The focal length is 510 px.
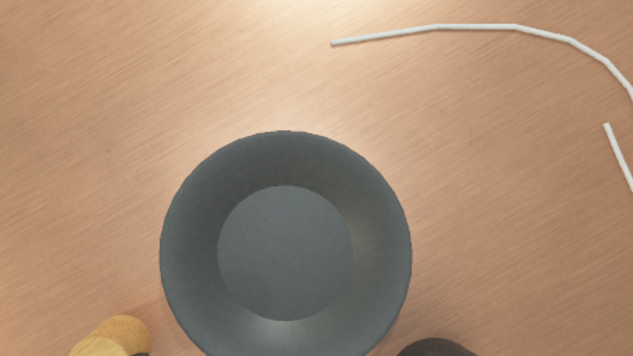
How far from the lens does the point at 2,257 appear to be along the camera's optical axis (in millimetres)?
312

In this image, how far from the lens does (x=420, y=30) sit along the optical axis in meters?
0.321

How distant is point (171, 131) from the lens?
317 millimetres

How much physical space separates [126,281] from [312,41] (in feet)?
0.628

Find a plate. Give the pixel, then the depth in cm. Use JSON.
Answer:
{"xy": [286, 257], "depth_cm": 31.8}

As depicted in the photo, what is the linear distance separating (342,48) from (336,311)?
163mm

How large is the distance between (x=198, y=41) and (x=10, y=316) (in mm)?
212

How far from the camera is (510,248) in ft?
1.082

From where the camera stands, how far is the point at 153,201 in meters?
0.317

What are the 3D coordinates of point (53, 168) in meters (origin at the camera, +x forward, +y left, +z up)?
(0.313, 0.167, 0.006)

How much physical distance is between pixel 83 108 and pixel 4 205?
0.262ft

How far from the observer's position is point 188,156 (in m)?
0.317

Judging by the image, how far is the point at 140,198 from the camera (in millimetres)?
316

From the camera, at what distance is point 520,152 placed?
329 millimetres

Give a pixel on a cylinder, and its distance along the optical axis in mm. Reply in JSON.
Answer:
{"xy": [108, 345], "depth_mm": 273}

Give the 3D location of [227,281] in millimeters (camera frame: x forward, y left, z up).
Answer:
(316, 56, -64)
